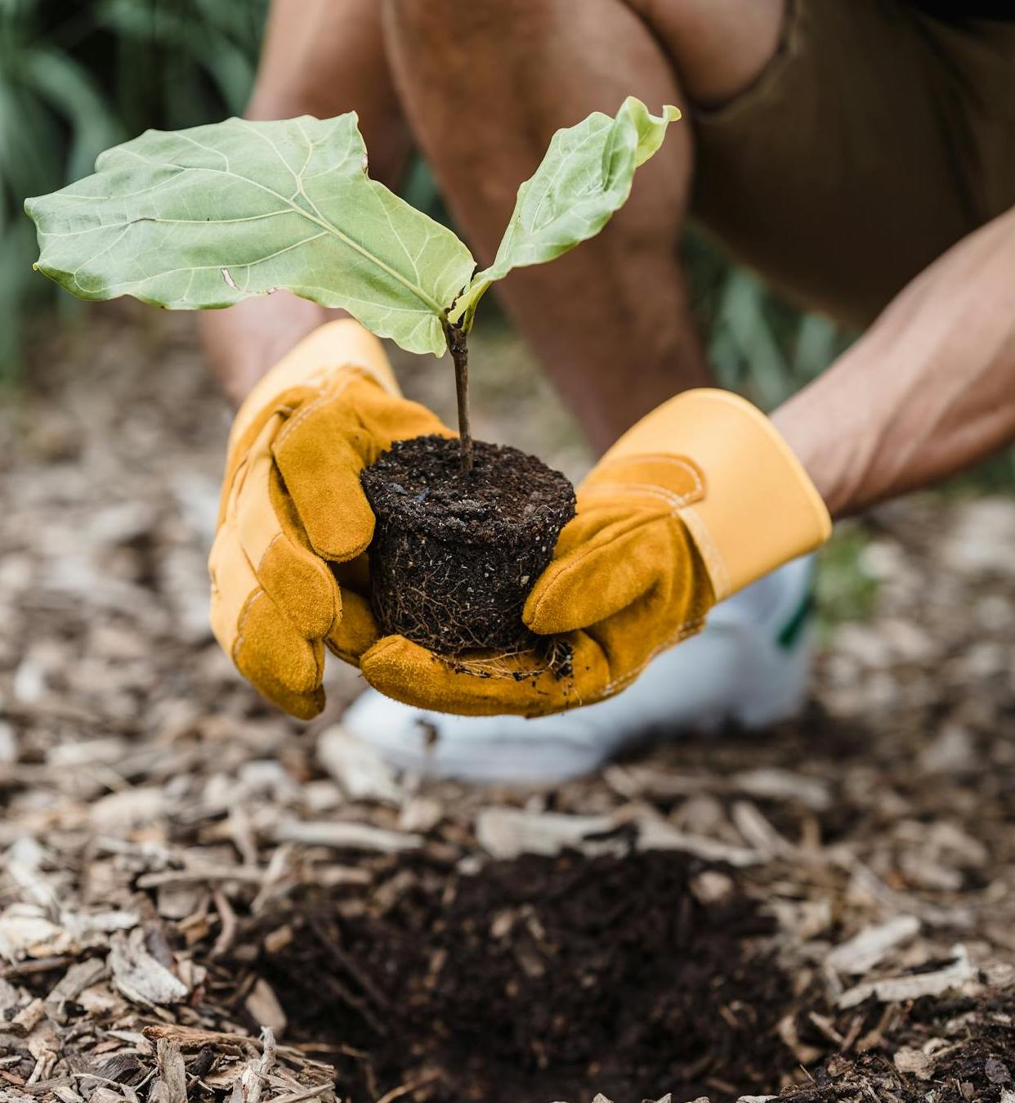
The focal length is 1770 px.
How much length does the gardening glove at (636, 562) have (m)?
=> The length of the gardening glove at (636, 562) is about 0.235 m.
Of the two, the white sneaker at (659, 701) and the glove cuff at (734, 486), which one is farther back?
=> In this photo, of the white sneaker at (659, 701) and the glove cuff at (734, 486), the more distant one is the white sneaker.
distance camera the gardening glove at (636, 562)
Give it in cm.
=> The estimated depth of the gardening glove at (636, 562) from the camera is 92.8 cm.
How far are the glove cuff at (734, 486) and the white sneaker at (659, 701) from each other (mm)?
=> Measured point to point, the glove cuff at (734, 486) and the white sneaker at (659, 701) are 371 mm apart.
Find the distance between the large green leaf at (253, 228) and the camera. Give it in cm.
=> The z-distance from the camera to the large green leaf at (253, 228) is 87.9 cm.
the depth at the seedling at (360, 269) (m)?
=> From where the picture was taken, the seedling at (360, 269) is about 0.891 m away.
